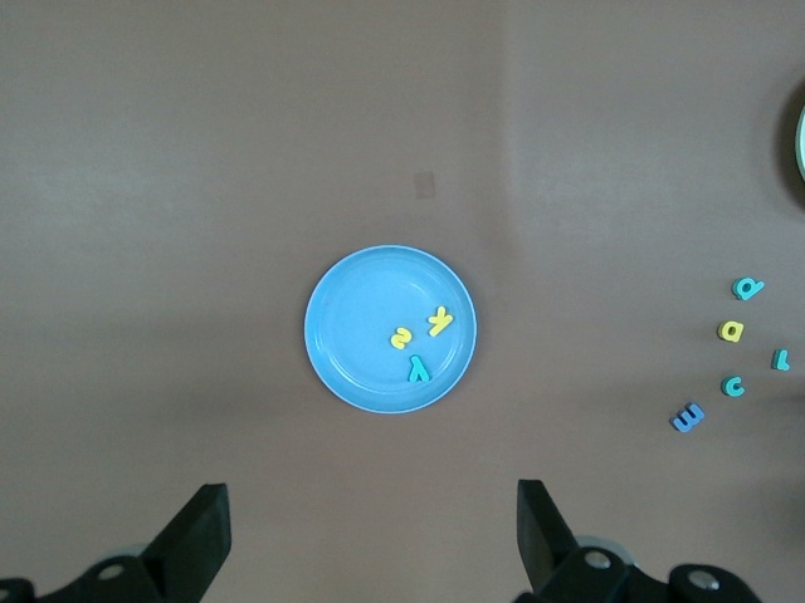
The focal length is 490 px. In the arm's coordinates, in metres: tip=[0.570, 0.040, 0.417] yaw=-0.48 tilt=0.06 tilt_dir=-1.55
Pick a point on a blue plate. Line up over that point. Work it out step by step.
Blue plate: pixel (384, 289)
Spot straight below the gripper: (388, 310)
Error right in the image: about -0.004 m
Error up in the image: about 0.026 m
Image right, in the arm's axes = (cos(yaw), sin(yaw)) = (cos(-0.48), sin(-0.48)) = (0.887, -0.462)
Image up, in the arm's axes = (-sin(yaw), cos(yaw)) = (0.462, 0.887)
Move = error right * image right + error up * image up = -0.004 * (0.887, -0.462) + 0.026 * (0.462, 0.887) = (0.008, 0.025) m
Target = tip + move = (0.570, 0.040) + (0.008, 0.025) = (0.578, 0.065) m
Distance to move = sqrt(0.008^2 + 0.025^2) = 0.026 m
Lined up to begin with (within 0.02 m)? 0.026 >= 0.02, so no
